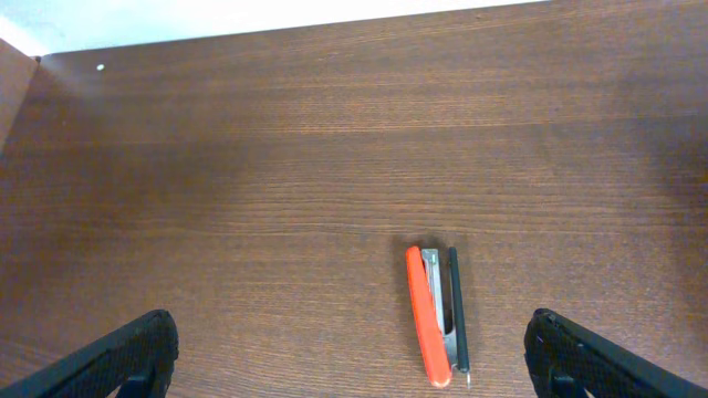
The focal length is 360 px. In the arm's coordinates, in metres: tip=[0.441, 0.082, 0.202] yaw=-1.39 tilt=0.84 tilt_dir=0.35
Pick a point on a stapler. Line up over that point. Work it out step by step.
Stapler: at (444, 346)
Where the gripper would land: (401, 335)
Error right in the picture ≈ 0.032 m
Error up in the picture ≈ -0.008 m
Picture right, in the arm's axes = (cos(yaw), sin(yaw)) = (cos(-1.39), sin(-1.39)) = (0.180, -0.984)
Picture up, in the arm's axes = (-sin(yaw), cos(yaw)) = (0.984, 0.180)
Move = error right * picture right + error up * picture up = 0.032 * (0.180, -0.984) + (-0.008) * (0.984, 0.180) = (-0.002, -0.033) m
Target = tip + move = (0.441, 0.082) + (-0.002, -0.033) = (0.439, 0.049) m
Distance to move = sqrt((-0.002)^2 + (-0.033)^2) = 0.033 m
Already lined up (within 0.02 m)? 0.033 >= 0.02, so no
